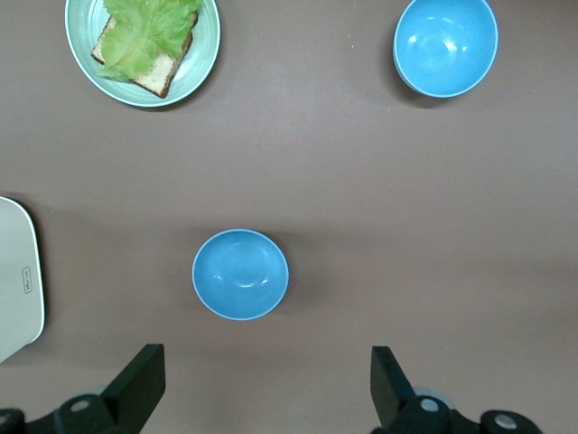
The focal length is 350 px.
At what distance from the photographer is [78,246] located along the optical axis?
529 mm

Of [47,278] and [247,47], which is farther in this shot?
[47,278]

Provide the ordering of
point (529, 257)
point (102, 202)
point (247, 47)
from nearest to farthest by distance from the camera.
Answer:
point (247, 47), point (102, 202), point (529, 257)

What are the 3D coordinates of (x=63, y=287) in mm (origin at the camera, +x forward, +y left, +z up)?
(540, 355, -103)

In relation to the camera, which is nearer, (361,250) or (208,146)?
(208,146)

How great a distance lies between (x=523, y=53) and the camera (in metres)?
0.495

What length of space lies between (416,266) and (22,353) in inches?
25.45

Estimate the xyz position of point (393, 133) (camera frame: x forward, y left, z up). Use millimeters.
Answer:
(511, -149, 128)

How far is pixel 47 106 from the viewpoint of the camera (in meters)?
0.490

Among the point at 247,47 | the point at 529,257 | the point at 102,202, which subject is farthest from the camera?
the point at 529,257

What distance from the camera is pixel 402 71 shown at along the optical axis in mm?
454

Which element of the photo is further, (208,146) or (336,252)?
(336,252)

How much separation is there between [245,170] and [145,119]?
15.8 cm

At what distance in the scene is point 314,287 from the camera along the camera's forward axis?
0.552 m

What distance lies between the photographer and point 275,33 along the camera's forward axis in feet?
1.580

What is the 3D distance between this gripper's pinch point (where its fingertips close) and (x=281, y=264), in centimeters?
35.2

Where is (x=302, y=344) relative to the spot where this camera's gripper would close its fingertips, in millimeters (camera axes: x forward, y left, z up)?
(406, -27, -140)

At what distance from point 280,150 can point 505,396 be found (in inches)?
22.28

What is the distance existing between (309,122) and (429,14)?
0.700 ft

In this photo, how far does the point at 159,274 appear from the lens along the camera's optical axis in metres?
0.541

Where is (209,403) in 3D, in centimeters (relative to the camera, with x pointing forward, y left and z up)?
(58.6, 13.9, -30.8)

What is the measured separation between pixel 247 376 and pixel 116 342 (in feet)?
0.719

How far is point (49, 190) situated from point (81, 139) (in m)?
0.091

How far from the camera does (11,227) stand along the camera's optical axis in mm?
473

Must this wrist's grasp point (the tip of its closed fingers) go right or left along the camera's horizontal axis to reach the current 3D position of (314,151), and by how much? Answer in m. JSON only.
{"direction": "right", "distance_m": 0.044}

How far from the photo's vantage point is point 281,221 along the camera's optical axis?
0.531 meters

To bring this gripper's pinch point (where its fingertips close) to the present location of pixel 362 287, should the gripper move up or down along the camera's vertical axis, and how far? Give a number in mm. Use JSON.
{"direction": "down", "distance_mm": 44}
